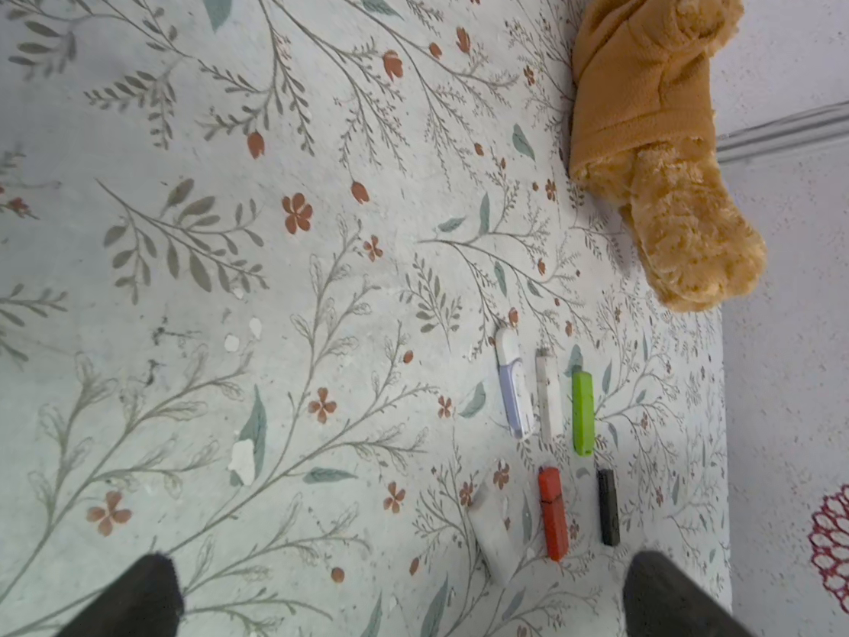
Q1. Can you see if the red drive @ [551, 512] is left of the fingertips?
A1. nope

Q2. How much more forward travel do the fingers need to be level with the red drive @ [551, 512]?
A2. ~7.4 inches

